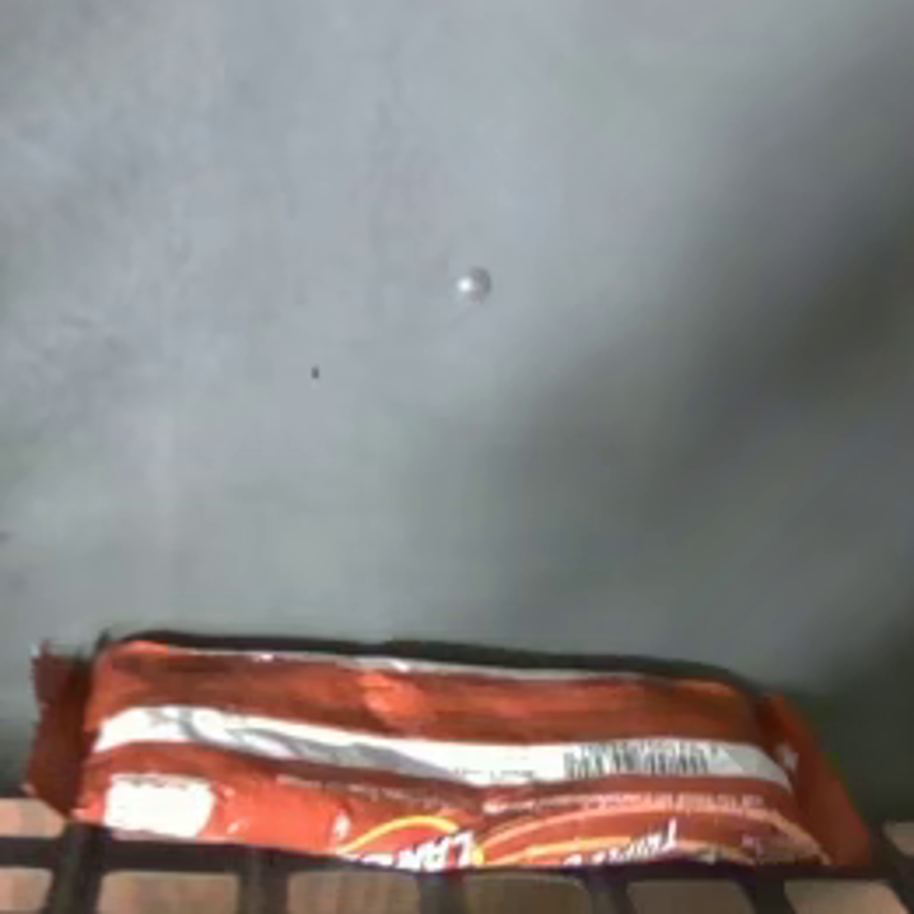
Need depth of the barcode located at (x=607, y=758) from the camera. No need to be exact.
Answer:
roughly 25 cm
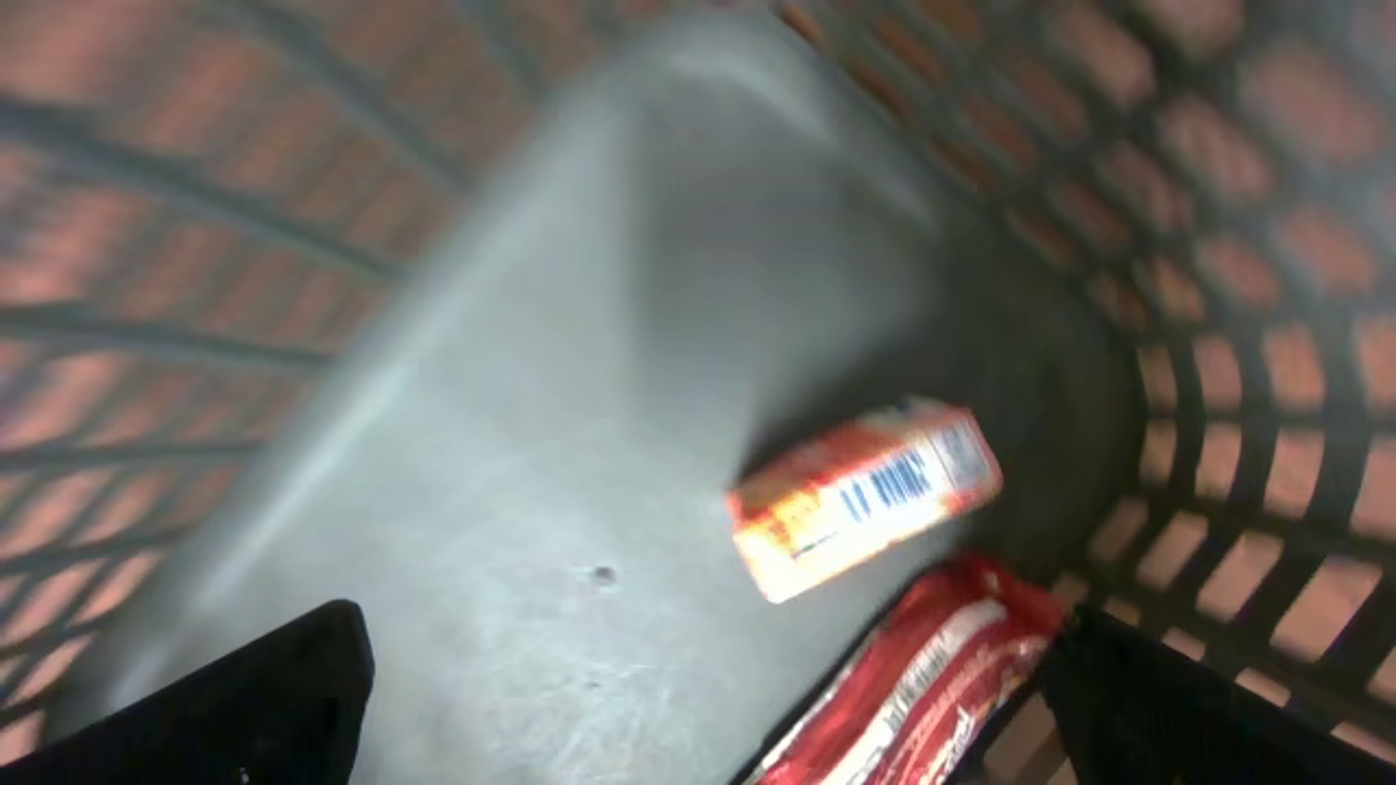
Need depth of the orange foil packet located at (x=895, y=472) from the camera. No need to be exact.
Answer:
roughly 20 cm
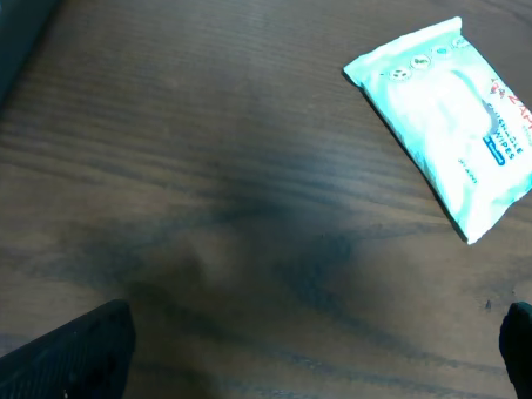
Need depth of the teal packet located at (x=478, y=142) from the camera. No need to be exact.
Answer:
roughly 20 cm
